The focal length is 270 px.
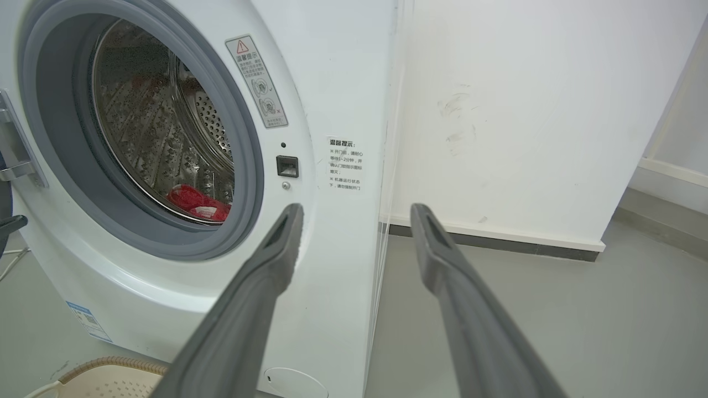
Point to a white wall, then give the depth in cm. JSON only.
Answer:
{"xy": [525, 111], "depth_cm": 70.9}

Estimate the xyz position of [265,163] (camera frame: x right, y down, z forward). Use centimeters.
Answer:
(-9.0, -3.4, 28.4)

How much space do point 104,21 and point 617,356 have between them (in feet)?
3.628

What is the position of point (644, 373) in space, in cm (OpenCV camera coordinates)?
(63.4, 38.7, 53.9)

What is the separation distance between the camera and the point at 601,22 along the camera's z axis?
23.08 inches

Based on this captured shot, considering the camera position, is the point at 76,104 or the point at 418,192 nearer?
the point at 76,104

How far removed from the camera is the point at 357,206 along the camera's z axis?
26.1cm

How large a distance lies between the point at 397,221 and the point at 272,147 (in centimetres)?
72.1

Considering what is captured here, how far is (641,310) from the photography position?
688mm

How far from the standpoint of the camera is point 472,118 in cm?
74.9

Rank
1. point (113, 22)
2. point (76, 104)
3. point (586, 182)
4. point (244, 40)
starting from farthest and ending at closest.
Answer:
point (586, 182) > point (76, 104) > point (113, 22) > point (244, 40)

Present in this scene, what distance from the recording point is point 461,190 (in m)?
0.849

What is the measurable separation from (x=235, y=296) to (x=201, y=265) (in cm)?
37.4

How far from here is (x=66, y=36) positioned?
0.968 feet

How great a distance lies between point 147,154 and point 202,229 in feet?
1.000

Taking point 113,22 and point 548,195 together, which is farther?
point 548,195

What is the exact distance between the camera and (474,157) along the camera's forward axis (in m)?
0.795

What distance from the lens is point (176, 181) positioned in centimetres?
62.7
